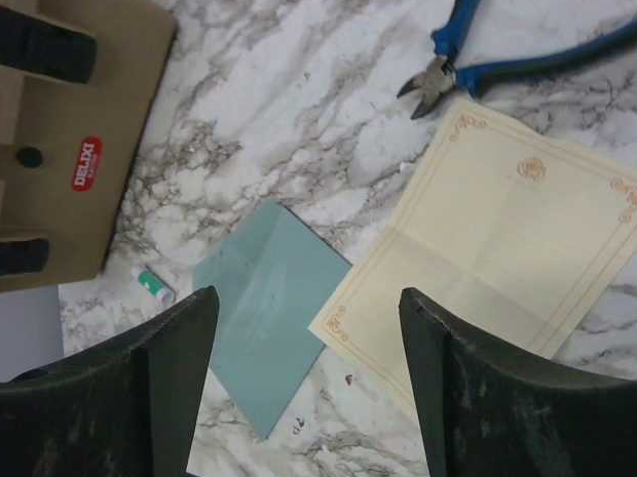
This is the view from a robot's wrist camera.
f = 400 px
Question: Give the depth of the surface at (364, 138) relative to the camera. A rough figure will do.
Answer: 0.34 m.

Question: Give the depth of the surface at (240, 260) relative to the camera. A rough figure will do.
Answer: 0.42 m.

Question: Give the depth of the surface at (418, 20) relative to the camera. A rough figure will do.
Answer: 0.31 m.

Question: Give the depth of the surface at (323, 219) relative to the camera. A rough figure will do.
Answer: 0.37 m.

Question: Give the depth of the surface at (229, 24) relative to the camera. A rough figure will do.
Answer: 0.44 m.

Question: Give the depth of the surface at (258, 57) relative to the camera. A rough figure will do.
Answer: 0.41 m.

